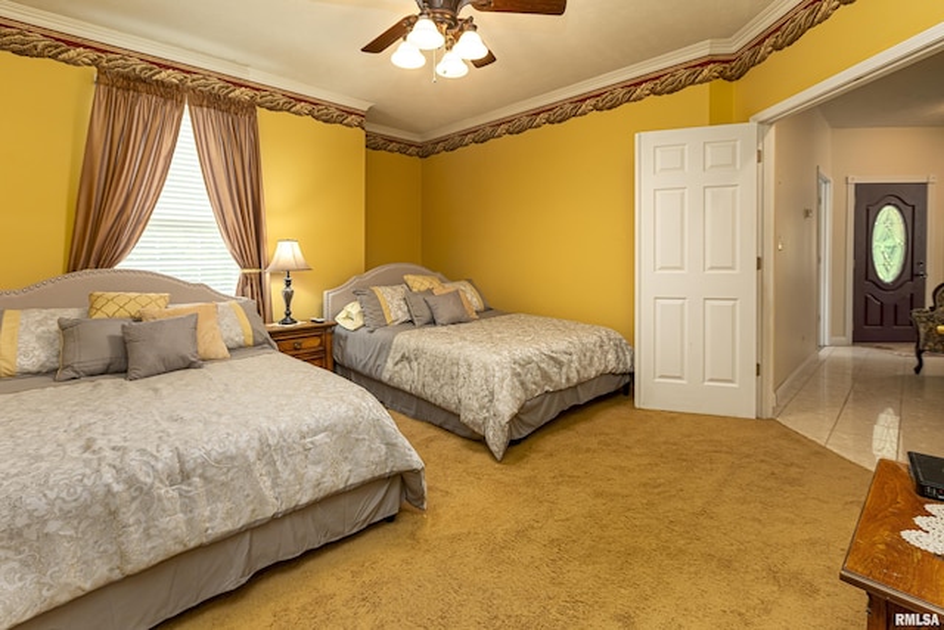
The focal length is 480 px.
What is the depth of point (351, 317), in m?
4.270
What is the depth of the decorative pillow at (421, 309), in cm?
425.8
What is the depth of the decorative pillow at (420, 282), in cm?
476.6
